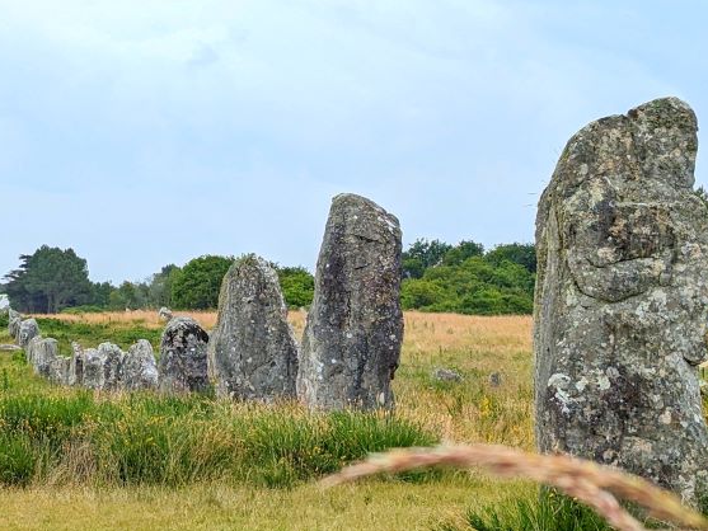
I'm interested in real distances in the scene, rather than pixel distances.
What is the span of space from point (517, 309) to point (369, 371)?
4612cm

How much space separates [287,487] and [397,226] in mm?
6173

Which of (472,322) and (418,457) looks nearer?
(418,457)

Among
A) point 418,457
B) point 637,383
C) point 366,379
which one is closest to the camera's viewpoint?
point 418,457

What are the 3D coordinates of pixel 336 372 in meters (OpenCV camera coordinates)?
(-0.24, 1.42, 17.02)

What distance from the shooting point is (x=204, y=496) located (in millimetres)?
11908

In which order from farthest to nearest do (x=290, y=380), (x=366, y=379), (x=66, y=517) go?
(x=290, y=380)
(x=366, y=379)
(x=66, y=517)

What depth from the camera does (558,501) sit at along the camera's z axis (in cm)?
770

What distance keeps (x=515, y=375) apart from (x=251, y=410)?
53.2 feet

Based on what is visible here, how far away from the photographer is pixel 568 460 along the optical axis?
4.37 ft

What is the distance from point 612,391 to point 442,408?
32.0ft

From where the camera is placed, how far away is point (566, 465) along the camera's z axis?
4.33 feet

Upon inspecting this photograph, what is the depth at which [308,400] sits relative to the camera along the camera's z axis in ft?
57.1

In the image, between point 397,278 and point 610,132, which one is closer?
point 610,132

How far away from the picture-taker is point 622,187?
343 inches

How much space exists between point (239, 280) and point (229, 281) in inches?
11.8

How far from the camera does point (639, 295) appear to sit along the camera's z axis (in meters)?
8.41

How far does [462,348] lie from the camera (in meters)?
38.5

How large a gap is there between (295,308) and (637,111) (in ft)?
163

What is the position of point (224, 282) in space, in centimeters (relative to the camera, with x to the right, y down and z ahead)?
(-210, 28, 2075)

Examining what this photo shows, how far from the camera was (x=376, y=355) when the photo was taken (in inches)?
675

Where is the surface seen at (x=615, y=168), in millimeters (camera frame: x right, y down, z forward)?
(1733, -645, 8756)

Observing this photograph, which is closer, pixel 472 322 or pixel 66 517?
pixel 66 517
